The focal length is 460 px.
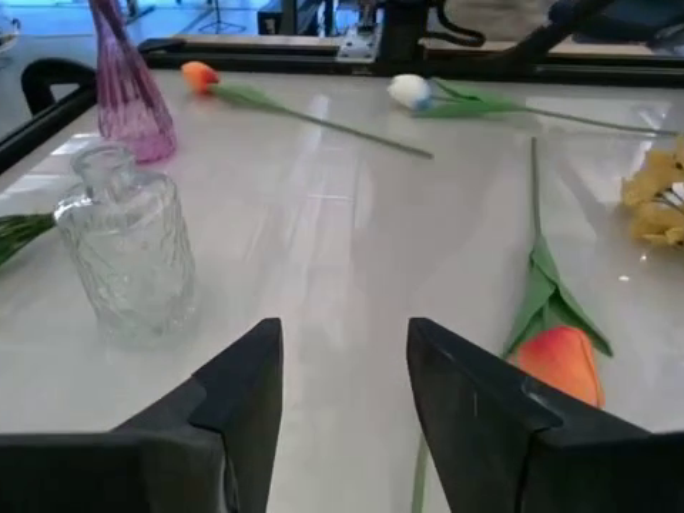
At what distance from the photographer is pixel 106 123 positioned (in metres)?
0.40

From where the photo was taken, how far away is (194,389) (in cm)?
6.9

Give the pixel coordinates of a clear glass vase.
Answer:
(134, 257)

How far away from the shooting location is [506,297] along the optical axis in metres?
0.30

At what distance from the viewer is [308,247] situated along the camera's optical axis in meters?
0.34

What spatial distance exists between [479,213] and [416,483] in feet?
0.76

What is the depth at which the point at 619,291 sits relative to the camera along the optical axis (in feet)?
1.02

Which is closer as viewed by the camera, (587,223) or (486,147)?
(587,223)

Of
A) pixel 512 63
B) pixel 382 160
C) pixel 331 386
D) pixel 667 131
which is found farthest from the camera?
pixel 512 63

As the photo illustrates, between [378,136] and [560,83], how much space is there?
0.29 meters

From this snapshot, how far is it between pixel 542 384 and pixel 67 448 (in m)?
0.07

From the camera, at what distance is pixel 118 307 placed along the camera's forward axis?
0.24 m

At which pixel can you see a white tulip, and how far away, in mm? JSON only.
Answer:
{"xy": [408, 90], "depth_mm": 528}

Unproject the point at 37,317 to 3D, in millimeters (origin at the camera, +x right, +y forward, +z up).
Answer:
(-192, 274, -38)

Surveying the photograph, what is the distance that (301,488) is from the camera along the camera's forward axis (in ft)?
0.67

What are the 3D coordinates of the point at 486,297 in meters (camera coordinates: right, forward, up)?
(0.091, 0.303, -0.026)

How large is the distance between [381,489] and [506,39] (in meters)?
0.68

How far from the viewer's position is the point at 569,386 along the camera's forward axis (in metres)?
0.23

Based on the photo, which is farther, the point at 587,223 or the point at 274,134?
the point at 274,134

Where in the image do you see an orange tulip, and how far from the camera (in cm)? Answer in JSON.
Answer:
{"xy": [555, 362], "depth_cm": 23.0}
